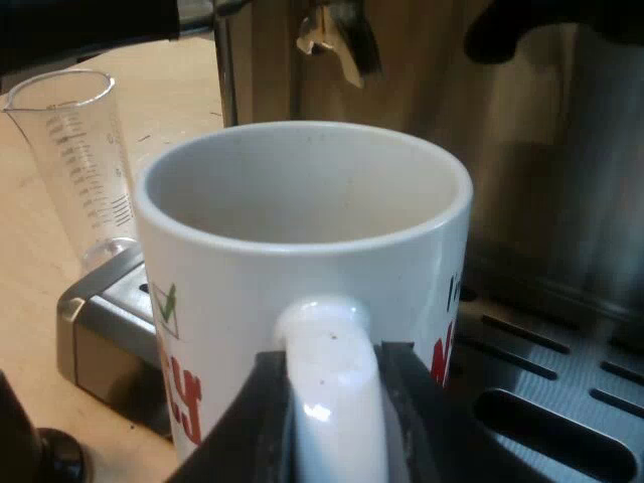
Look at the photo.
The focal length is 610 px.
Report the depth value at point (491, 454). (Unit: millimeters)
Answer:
74 mm
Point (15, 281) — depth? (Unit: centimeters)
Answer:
37.2 cm
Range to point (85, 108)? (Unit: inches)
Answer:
12.1 in
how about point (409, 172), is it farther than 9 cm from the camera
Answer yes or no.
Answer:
yes
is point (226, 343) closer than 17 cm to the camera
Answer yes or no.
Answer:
yes
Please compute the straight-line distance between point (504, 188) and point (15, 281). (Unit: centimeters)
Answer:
29.0 cm
